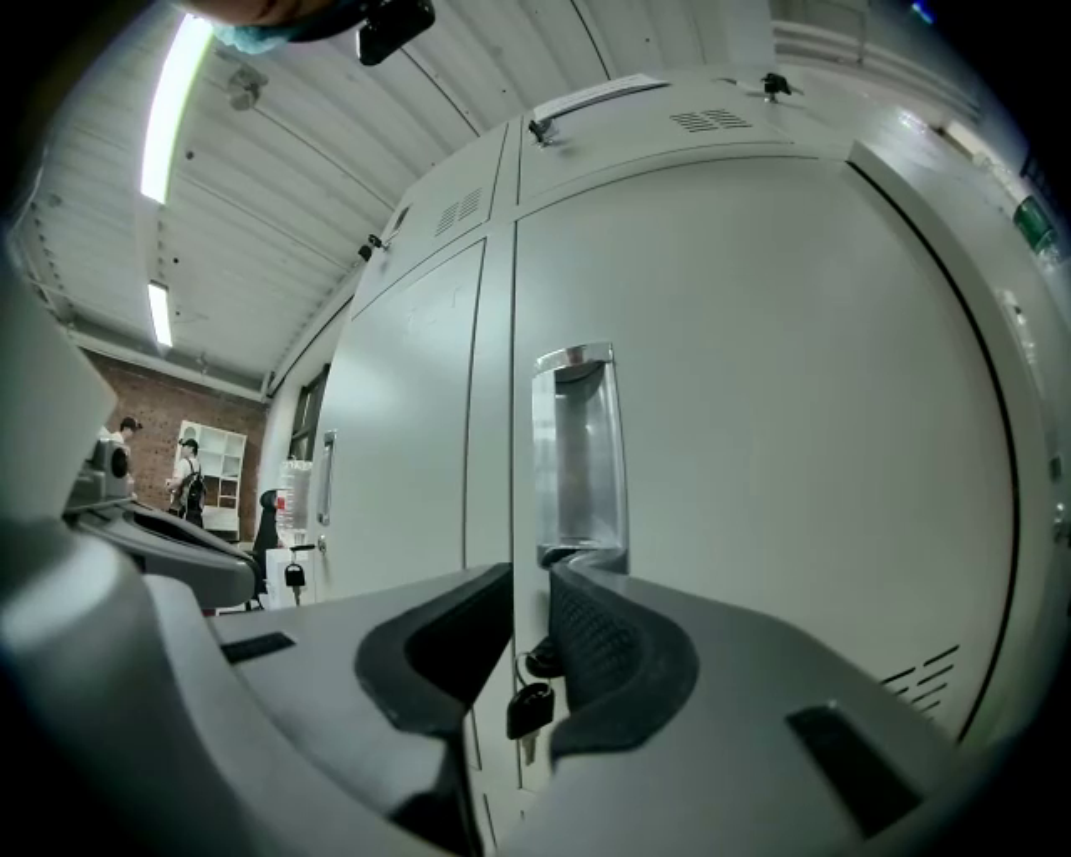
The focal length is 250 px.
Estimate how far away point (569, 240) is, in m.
0.141
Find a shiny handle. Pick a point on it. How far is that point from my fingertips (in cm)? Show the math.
Where the fingertips would meet: at (519, 552), depth ≈ 10.7 cm
Shiny handle: at (578, 454), depth ≈ 11.0 cm
Ahead = object depth - fingertip depth = 11.0 - 10.7 = 0.3 cm
Right of the fingertips ≈ 2.6 cm
Down from the fingertips ≈ -4.4 cm
Straight-line distance = sqrt(ahead^2 + right^2 + down^2) = sqrt(0.3^2 + 2.6^2 + (-4.4)^2) = 5.1 cm
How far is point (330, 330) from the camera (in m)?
1.785
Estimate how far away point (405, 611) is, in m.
0.052
